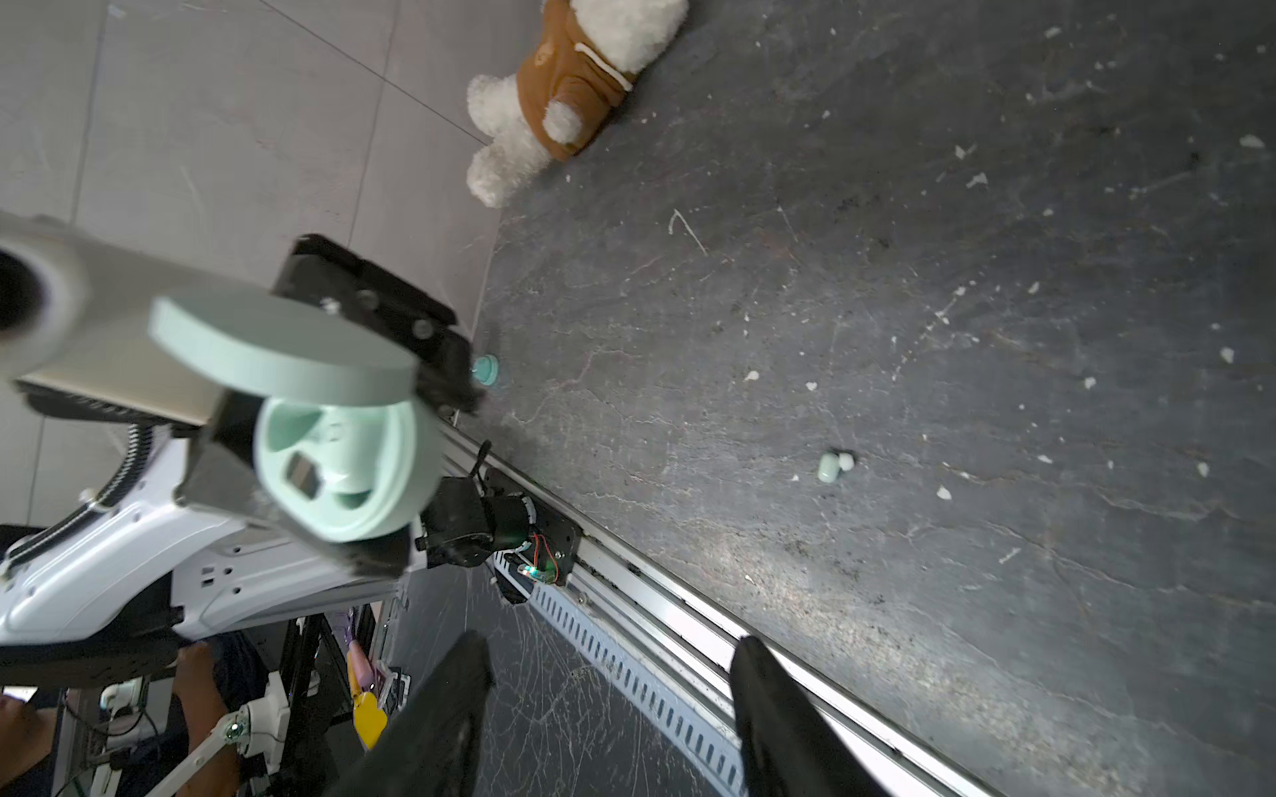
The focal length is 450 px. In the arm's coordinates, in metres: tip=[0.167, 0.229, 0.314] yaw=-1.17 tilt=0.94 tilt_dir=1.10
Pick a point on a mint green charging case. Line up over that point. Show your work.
Mint green charging case: pixel (346, 469)
Where the gripper would land: (885, 541)
Error right in the image ≈ -0.045 m
Error up in the image ≈ 0.037 m
Image right, in the arm's axes = (cos(yaw), sin(yaw)) = (cos(-1.17), sin(-1.17)) = (0.390, -0.921)
Image up, in the arm's axes = (-sin(yaw), cos(yaw)) = (0.921, 0.390)
Move = error right × image right + error up × image up = -0.045 × (0.390, -0.921) + 0.037 × (0.921, 0.390) = (0.017, 0.056) m
Goal = tip + move = (0.167, 0.229) + (0.017, 0.056) = (0.184, 0.285) m
Length of the move = √(0.017² + 0.056²) = 0.059 m
Lined up already (within 0.02 m)? 0.059 ≥ 0.02, so no
